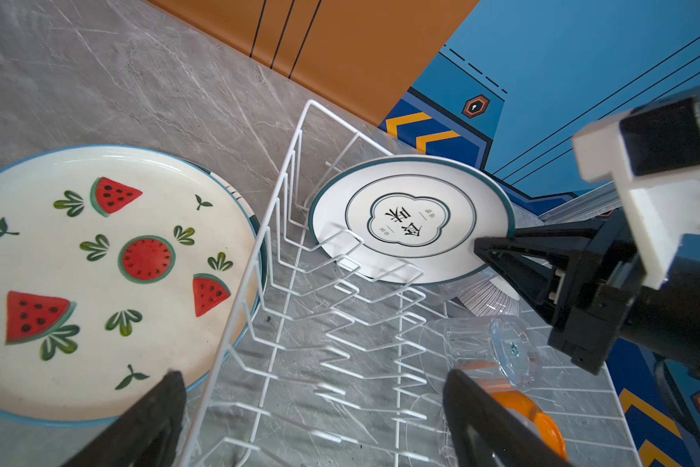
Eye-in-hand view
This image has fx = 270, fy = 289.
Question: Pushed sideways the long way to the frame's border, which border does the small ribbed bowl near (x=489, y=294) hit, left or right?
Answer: Left.

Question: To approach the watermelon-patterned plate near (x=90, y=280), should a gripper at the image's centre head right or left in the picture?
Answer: Left.

